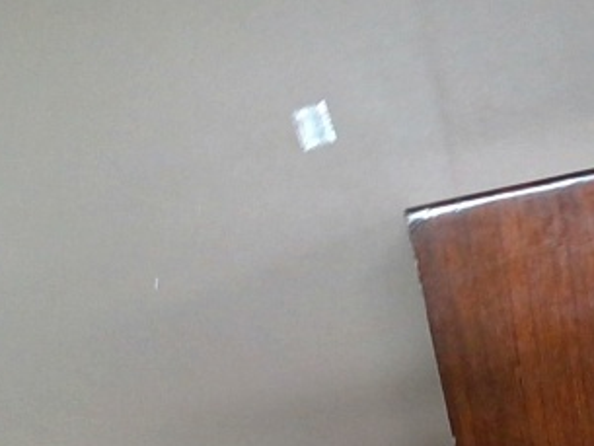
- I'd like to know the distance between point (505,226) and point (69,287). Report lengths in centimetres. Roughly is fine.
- 37 centimetres
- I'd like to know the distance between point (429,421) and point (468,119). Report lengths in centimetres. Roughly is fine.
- 22 centimetres
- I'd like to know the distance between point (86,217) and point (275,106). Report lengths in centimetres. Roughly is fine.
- 16 centimetres
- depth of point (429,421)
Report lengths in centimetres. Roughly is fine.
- 55 centimetres
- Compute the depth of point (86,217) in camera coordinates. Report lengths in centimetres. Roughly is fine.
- 59 centimetres
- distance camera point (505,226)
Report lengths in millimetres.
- 341 millimetres
